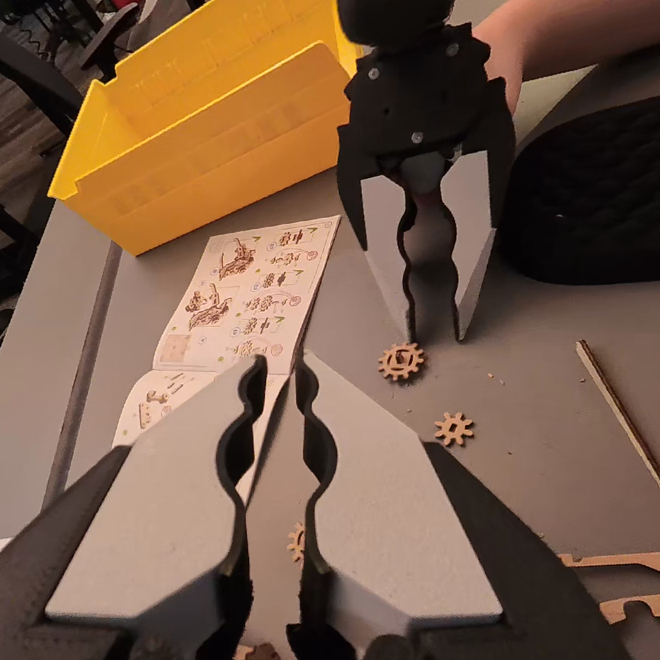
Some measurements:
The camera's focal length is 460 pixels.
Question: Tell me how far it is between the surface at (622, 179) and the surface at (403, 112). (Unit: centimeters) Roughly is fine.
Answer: Approximately 13 centimeters.

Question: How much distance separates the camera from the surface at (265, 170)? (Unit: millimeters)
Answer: About 442 millimeters from the camera.

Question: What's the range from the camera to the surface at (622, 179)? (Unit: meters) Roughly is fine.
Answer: It's 0.30 meters away.

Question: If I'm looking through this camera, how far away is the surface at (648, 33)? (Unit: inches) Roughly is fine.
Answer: The depth is 14 inches.

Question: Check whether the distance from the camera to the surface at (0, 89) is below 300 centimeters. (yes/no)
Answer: no

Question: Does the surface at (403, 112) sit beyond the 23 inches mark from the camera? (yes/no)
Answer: no

